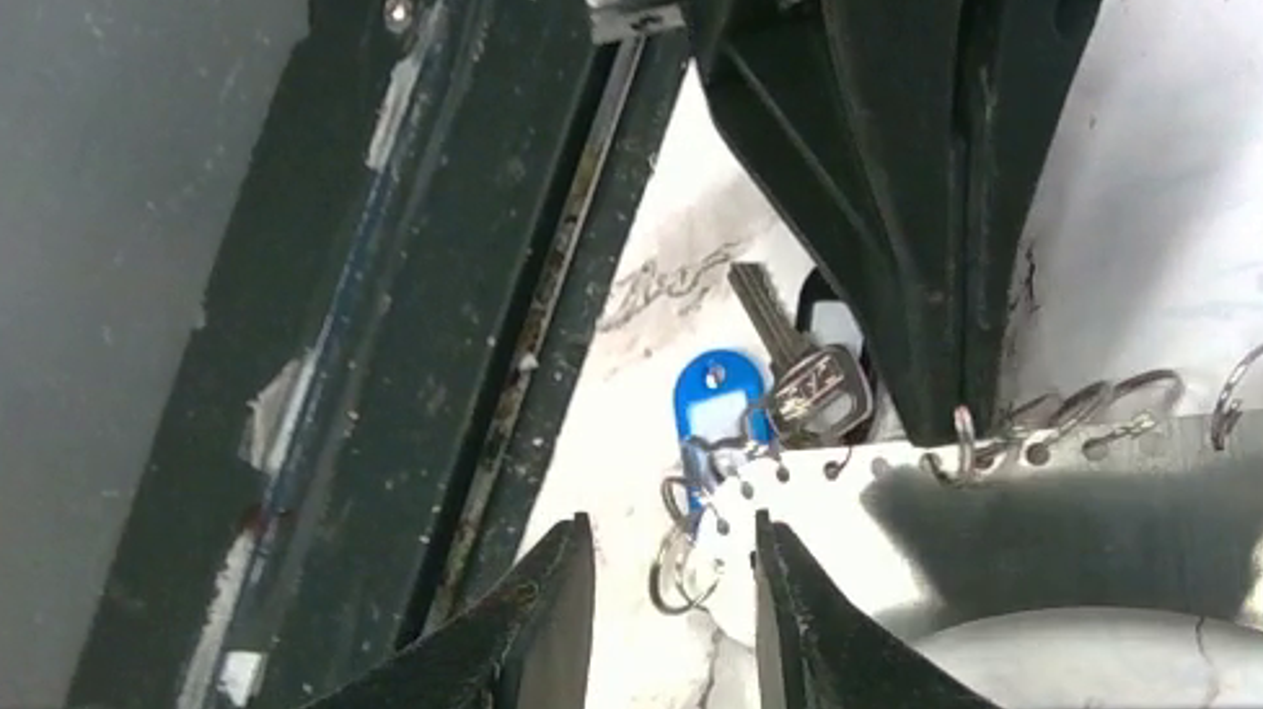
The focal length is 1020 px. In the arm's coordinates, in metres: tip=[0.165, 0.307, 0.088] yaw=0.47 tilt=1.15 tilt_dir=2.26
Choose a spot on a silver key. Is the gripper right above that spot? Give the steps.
Silver key: at (819, 402)
Spot straight below the gripper: (841, 580)
Offset right in the picture ≈ 0.000 m
Offset up in the picture ≈ 0.037 m
Picture right, in the arm's axes = (cos(yaw), sin(yaw)) = (cos(0.47), sin(0.47)) = (0.892, 0.453)
Picture up, in the arm's axes = (-sin(yaw), cos(yaw)) = (-0.453, 0.892)
Move = offset right × picture right + offset up × picture up = 0.000 × (0.892, 0.453) + 0.037 × (-0.453, 0.892) = (-0.017, 0.033) m
Target = tip + move = (0.165, 0.307) + (-0.017, 0.033) = (0.148, 0.340) m
Length of the move = √((-0.017)² + 0.033²) = 0.037 m
Lined up (within 0.02 m)? 0.037 ≥ 0.02, so no
